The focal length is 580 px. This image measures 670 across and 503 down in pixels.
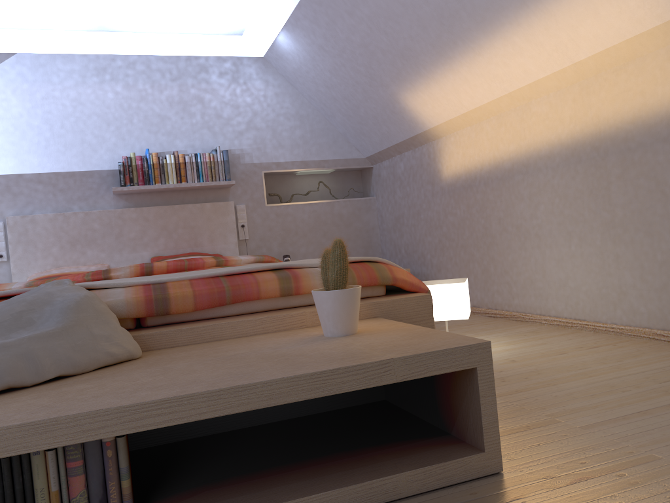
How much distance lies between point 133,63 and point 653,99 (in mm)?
3720

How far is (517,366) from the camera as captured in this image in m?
2.34

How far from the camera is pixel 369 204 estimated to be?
5.23m

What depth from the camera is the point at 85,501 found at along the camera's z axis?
3.64 feet

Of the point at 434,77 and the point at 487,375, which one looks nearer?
the point at 487,375

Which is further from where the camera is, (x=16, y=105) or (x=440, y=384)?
(x=16, y=105)

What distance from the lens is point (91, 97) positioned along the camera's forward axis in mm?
4473

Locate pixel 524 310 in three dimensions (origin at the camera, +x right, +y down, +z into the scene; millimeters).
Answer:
(1116, 345, 3419)

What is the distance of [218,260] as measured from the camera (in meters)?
3.67

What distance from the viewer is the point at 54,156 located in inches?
172

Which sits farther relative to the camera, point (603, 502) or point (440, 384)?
point (440, 384)

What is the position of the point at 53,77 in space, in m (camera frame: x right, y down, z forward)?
(-2.13, -1.31, 4.38)

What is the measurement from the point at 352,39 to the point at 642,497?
10.9 feet

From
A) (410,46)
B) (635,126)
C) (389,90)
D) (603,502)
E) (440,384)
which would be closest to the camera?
(603,502)

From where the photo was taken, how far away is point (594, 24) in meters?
2.53

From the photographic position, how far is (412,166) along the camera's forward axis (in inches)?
179

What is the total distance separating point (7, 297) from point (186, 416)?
1063 millimetres

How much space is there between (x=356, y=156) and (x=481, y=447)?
408cm

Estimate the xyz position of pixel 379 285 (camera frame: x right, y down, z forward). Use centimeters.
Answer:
(16, 12, 209)

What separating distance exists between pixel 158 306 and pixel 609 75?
224cm

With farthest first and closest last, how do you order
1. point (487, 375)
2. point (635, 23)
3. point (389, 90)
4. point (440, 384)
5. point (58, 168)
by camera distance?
1. point (58, 168)
2. point (389, 90)
3. point (635, 23)
4. point (440, 384)
5. point (487, 375)

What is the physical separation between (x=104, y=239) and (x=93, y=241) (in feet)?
0.25

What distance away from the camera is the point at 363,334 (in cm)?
161
